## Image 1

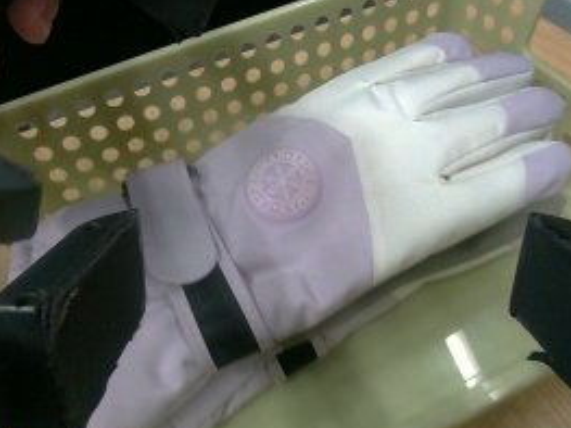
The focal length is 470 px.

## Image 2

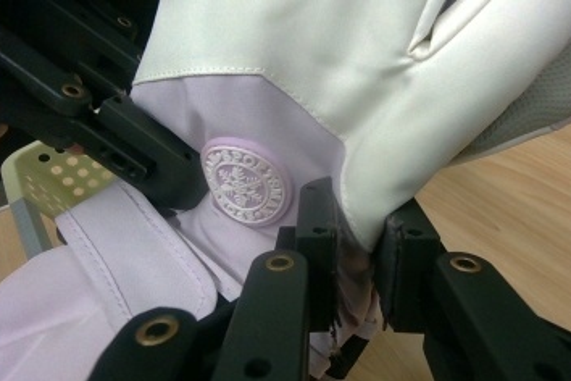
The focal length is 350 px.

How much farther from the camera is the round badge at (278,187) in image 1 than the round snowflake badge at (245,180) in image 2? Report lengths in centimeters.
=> 8.9 cm
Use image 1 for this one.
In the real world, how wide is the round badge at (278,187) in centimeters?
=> 2.8 cm
